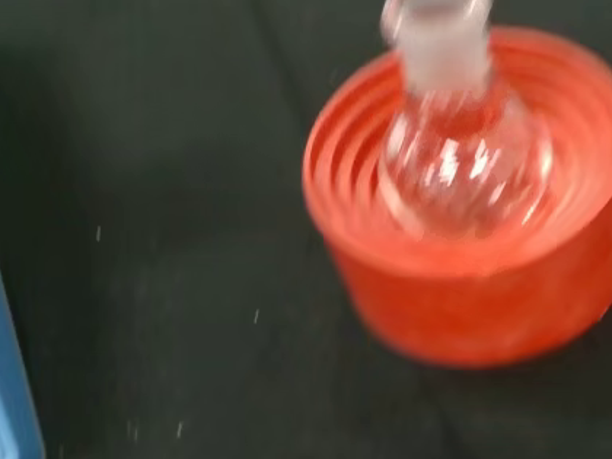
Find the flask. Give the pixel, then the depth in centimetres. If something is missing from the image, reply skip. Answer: (458, 144), 24.2 cm
